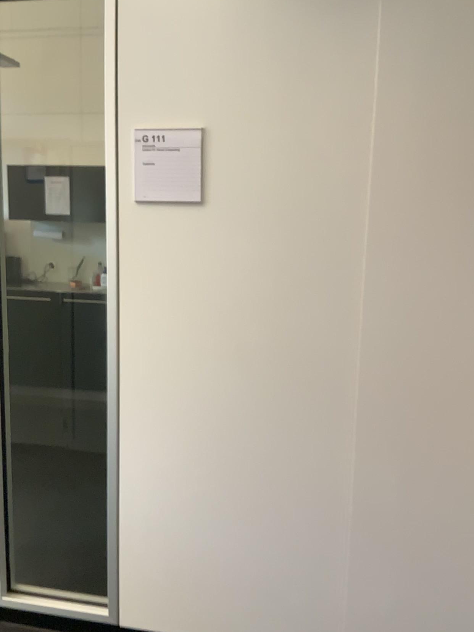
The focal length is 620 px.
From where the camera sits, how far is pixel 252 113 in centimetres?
177

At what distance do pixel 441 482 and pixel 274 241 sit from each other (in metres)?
0.86

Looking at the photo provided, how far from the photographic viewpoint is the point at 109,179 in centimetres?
190

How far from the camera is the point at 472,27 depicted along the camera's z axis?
5.36 feet

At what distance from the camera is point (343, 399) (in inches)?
72.3

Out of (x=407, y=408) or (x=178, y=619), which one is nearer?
(x=407, y=408)

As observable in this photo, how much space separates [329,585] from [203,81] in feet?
5.15

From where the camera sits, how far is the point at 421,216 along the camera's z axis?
172 cm

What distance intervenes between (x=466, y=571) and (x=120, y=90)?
176 cm

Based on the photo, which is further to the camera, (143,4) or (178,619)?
(178,619)

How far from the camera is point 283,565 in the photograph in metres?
1.94

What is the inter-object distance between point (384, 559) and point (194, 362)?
0.83 meters

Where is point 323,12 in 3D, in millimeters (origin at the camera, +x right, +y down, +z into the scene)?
(237, -828, 1697)

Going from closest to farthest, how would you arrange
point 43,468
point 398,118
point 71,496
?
1. point 398,118
2. point 71,496
3. point 43,468

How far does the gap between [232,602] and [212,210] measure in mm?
1258

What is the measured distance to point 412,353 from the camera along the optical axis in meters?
1.78

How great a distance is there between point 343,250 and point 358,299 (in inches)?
5.8

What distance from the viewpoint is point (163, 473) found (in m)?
1.98

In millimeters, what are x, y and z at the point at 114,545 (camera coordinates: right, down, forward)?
(-406, 762, 2040)

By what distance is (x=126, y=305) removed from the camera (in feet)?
6.31

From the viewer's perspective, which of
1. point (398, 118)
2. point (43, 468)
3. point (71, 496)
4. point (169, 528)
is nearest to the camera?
point (398, 118)

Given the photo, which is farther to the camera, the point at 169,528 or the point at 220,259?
the point at 169,528

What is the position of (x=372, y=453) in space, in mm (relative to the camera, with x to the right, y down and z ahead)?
(404, 411, 1839)
